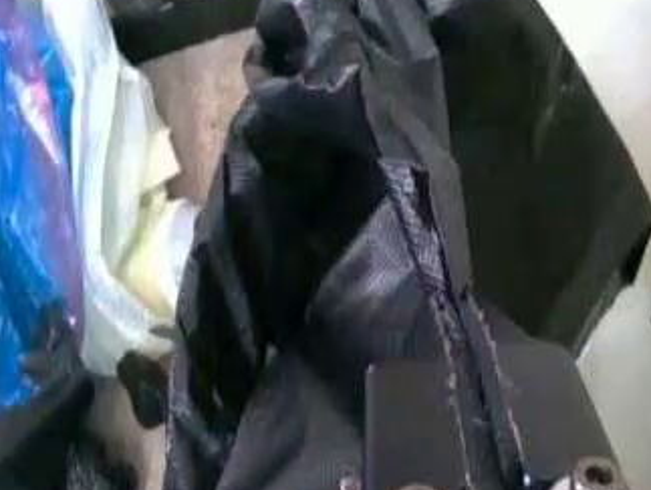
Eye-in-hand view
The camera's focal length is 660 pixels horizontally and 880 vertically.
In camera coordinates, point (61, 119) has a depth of 57.5cm.
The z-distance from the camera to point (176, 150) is 67.0cm.
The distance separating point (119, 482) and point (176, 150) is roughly 24.7cm.
